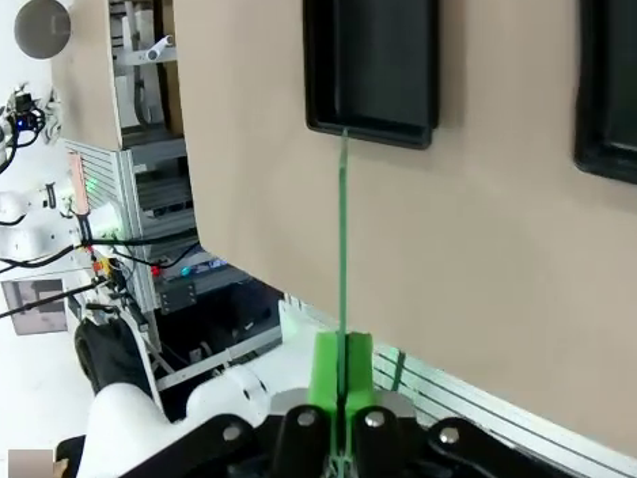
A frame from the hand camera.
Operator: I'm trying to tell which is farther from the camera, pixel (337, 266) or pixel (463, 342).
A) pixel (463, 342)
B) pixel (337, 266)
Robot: B
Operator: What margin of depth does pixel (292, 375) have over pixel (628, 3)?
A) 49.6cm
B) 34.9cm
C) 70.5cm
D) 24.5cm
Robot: A
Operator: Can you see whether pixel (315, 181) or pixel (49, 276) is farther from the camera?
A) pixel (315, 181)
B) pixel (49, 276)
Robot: B
